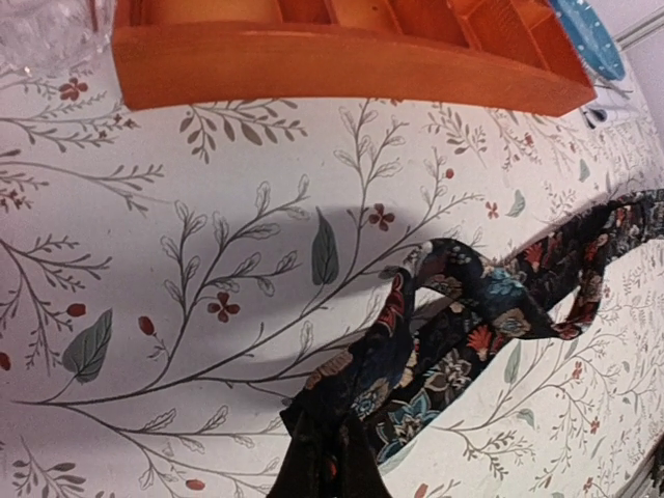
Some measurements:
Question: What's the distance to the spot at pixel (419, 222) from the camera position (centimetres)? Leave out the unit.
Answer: 18.3

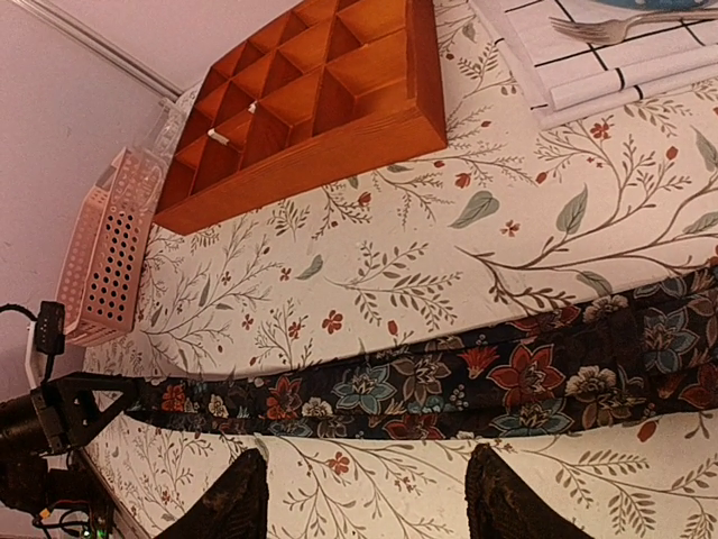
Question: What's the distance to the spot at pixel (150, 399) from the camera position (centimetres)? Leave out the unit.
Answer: 32.8

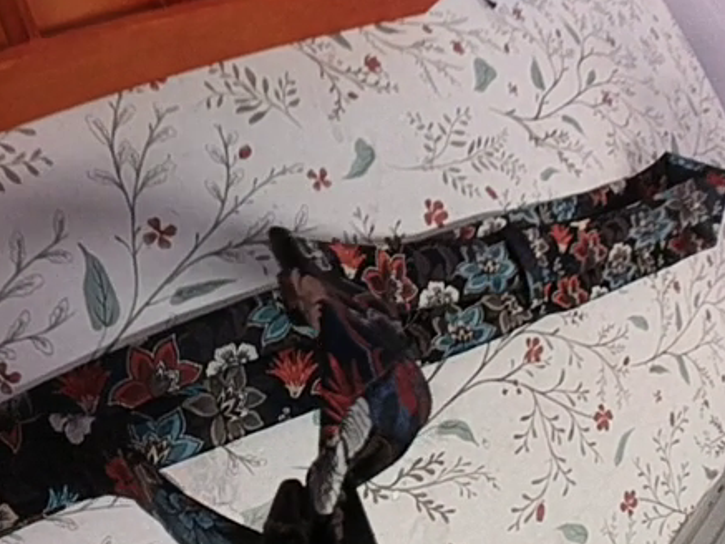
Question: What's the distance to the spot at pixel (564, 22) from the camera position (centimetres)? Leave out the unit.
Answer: 44.1

